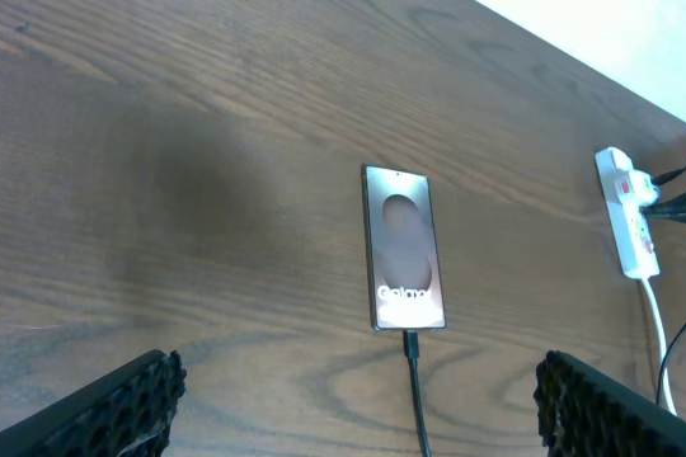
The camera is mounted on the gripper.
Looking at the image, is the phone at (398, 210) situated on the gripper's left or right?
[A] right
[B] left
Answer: A
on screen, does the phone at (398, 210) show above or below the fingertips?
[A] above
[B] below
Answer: A
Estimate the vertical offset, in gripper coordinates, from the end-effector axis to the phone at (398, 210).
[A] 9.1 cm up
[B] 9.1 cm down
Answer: B
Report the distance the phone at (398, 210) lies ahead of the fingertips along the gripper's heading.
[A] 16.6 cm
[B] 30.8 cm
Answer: B
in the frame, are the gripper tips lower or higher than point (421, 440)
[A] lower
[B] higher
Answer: B
